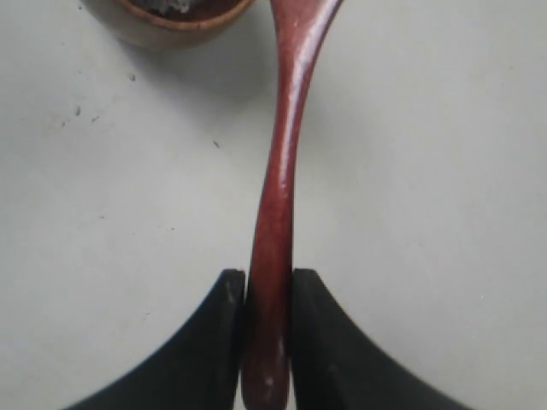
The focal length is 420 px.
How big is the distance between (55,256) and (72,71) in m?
0.094

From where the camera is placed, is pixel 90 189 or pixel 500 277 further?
pixel 500 277

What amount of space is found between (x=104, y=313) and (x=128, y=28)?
158 millimetres

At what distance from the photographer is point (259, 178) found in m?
0.251

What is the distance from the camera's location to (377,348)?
79 mm

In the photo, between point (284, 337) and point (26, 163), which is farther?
point (26, 163)

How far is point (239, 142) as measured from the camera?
0.241m

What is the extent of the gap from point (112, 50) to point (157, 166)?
0.200ft

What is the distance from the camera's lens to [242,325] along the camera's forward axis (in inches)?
4.07

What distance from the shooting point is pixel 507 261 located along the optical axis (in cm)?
36.2

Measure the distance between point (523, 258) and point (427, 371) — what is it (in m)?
0.128

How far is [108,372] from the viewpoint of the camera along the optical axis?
246 mm

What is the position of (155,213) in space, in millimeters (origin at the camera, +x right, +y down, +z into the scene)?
(-64, 15, 233)

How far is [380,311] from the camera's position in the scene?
31.9 cm

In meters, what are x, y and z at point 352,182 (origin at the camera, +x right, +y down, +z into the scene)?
(0.053, -0.004, 0.278)

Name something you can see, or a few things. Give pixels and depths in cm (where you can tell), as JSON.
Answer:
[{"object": "wooden spoon", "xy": [279, 213], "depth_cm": 10.8}, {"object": "brown wooden cup", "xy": [168, 20]}]

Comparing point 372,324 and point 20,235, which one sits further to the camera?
point 372,324

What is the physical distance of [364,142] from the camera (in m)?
0.274
